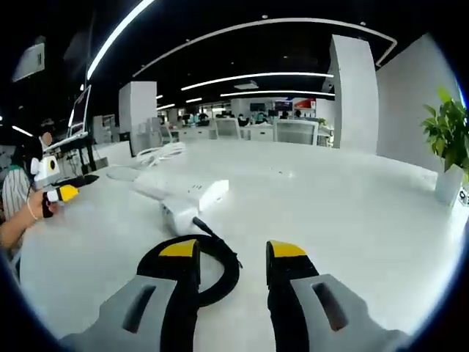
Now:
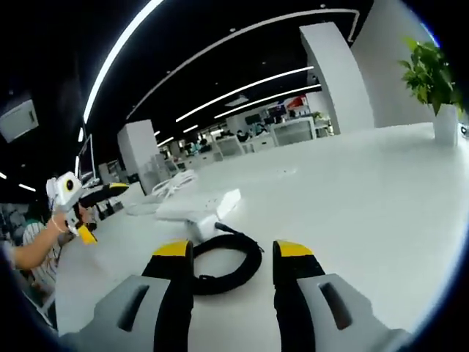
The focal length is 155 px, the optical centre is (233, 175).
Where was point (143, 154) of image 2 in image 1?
[140, 114]
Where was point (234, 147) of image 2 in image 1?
[231, 128]
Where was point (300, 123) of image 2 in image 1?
[304, 125]
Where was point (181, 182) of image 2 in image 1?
[169, 153]
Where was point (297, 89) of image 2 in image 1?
[309, 91]
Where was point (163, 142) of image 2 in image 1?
[163, 107]
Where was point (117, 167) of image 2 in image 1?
[112, 122]
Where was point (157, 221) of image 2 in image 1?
[134, 192]
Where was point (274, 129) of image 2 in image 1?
[277, 123]
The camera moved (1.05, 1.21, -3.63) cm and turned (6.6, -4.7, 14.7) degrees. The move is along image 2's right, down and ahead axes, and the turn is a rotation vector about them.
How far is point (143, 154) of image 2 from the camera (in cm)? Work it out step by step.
Same point in image 1: (140, 114)
Lens distortion: too large to triangulate
Depth: about 428.2 cm
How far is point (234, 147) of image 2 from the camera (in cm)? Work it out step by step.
Same point in image 1: (231, 128)
Lens distortion: small
Without the rotation = (231, 128) rotated by (-6.6, 4.7, -14.7) degrees = (234, 147)
Disparity in x = 234 - 234 = 0 px, too small to triangulate
Depth: about 254.6 cm
